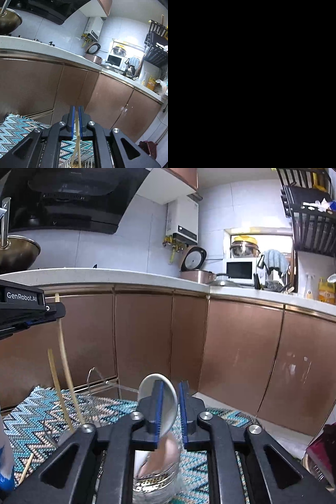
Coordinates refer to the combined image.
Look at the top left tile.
I want to know how far pixel (105, 96) is from the camera. [inches]
36.1
Pixel (93, 108) or pixel (93, 47), which one's closer?
pixel (93, 108)
How far does the camera sit from pixel (119, 131), in inches?
2.5
From the camera's point of view, how much farther is pixel (95, 22) than pixel (40, 38), in inches?
16.4
Length of the straight line joining pixel (40, 38) and pixel (95, 22), in inches?
39.6
Give an estimate of the distance between pixel (93, 47) and pixel (136, 118). [inches]
51.1
How much distance separates the camera from pixel (136, 118), in inches?
28.3
